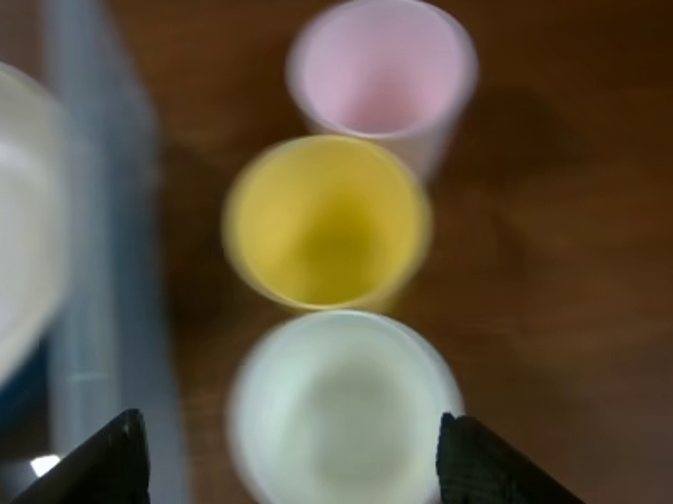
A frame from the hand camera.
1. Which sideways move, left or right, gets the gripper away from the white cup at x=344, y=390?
Left
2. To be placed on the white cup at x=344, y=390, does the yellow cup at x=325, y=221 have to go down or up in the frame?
Down
